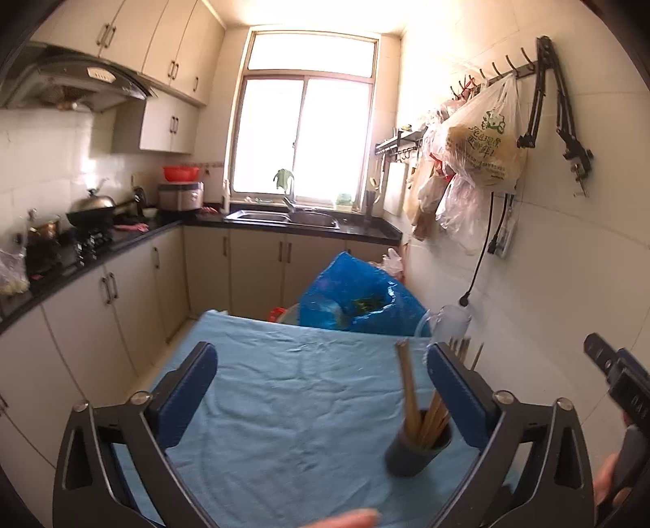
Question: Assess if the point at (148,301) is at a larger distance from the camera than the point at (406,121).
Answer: No.

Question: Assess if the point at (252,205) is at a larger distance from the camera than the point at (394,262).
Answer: Yes.

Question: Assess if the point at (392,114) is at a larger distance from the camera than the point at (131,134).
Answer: Yes.

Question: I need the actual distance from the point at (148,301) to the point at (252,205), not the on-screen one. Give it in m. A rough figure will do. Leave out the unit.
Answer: 1.1

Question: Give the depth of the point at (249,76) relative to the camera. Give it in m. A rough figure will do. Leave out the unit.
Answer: 1.6

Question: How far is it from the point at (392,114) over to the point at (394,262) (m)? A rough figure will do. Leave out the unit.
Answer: 1.3

